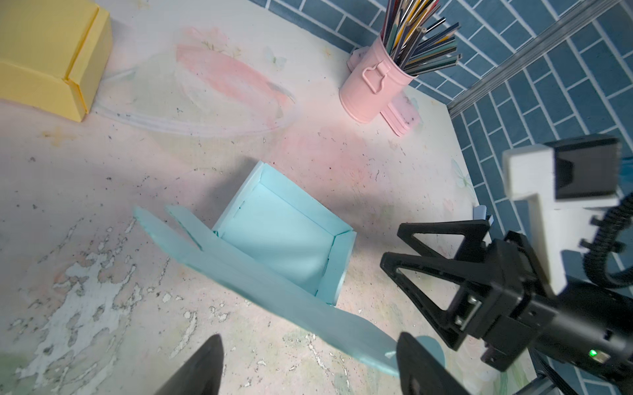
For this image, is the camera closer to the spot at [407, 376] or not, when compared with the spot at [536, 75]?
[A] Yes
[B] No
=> A
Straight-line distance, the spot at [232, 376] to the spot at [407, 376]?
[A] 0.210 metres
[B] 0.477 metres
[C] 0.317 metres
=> A
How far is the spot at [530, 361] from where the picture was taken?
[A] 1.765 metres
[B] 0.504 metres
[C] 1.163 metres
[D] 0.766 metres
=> B
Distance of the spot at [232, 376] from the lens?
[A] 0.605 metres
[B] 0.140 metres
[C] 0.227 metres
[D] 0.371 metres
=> C
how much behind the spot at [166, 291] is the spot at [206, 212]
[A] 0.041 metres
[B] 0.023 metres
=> A
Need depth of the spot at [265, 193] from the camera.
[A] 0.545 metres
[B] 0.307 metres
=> B
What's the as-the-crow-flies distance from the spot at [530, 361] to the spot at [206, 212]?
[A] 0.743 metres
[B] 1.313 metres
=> A
